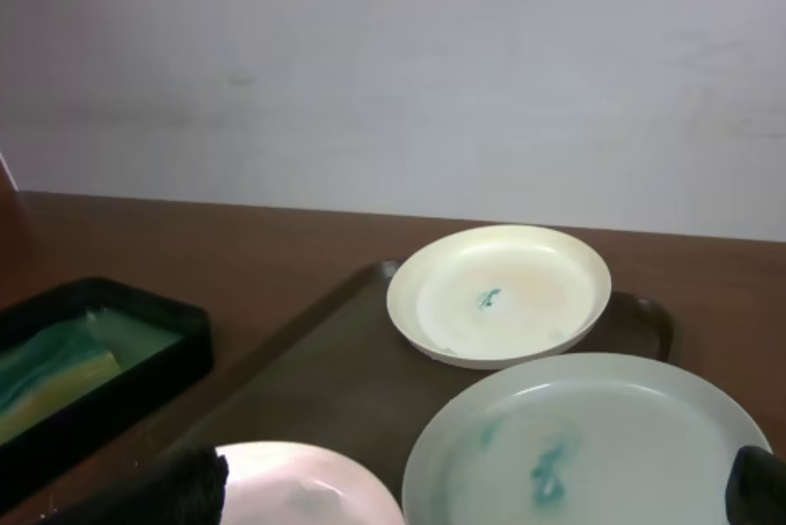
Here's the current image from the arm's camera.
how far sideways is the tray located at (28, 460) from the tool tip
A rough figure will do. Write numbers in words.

twenty-six centimetres to the left

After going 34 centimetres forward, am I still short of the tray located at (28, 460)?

no

